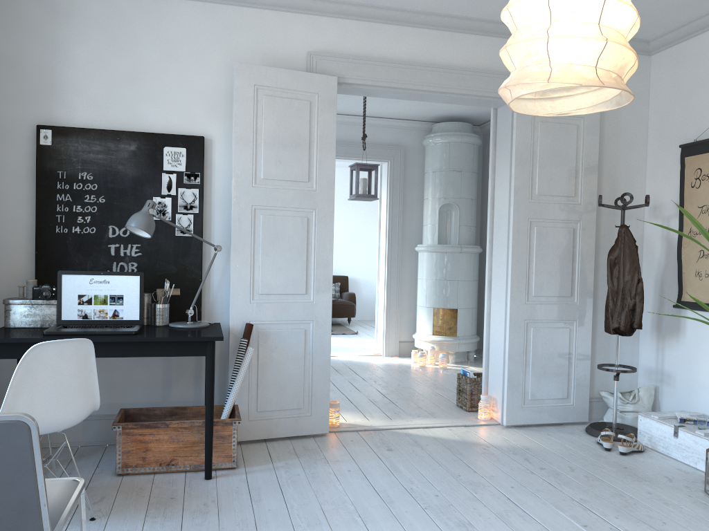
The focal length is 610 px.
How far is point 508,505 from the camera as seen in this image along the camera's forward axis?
9.80ft

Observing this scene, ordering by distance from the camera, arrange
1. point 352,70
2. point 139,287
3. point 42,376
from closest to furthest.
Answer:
point 42,376 < point 139,287 < point 352,70

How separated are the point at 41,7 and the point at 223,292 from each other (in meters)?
1.98

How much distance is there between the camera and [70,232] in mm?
3635

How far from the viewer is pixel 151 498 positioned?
2.95 m

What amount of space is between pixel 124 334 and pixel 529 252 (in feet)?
8.96

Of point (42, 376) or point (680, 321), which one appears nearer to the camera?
point (42, 376)

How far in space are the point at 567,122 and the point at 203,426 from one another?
3.19 m

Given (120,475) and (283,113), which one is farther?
(283,113)

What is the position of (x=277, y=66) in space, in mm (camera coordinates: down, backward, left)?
(-1354, -3939, 495)

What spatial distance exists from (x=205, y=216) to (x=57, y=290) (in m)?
0.97

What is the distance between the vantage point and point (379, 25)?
409cm

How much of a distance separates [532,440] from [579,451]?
0.32m

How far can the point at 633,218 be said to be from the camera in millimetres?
4618

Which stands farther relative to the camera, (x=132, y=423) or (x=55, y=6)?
(x=55, y=6)

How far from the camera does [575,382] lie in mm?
4457

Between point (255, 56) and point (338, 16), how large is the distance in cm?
61

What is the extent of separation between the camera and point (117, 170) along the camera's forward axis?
12.1 ft

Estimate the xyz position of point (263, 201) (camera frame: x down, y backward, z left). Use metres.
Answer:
(-0.47, -3.81, 0.56)

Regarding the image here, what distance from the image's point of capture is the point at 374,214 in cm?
1139

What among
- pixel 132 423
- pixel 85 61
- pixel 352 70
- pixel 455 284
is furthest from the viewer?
pixel 455 284

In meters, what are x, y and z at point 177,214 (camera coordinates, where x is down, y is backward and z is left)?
(-0.38, -3.77, 1.09)

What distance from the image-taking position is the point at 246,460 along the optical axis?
3.53 metres
